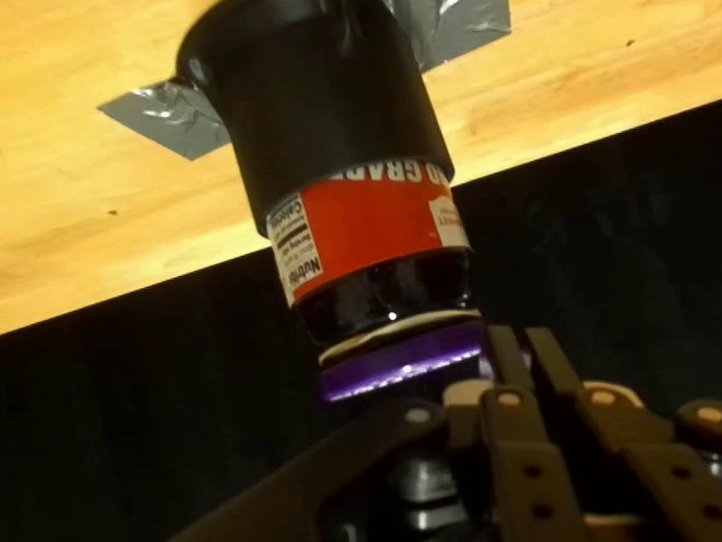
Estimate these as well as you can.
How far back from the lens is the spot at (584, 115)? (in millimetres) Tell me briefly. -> The spot at (584, 115) is at a depth of 431 millimetres.
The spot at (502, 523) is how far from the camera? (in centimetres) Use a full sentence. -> In this image, the depth of the spot at (502, 523) is roughly 8.4 centimetres.
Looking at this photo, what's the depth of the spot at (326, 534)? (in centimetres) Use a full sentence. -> Along the camera's viewing axis, the spot at (326, 534) is 9.6 centimetres out.
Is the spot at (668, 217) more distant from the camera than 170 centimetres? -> no
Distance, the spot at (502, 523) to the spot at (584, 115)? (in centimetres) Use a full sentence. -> The actual distance between the spot at (502, 523) and the spot at (584, 115) is close to 39.6 centimetres.
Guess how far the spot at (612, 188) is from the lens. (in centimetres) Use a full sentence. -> The camera is separated from the spot at (612, 188) by 88.7 centimetres.
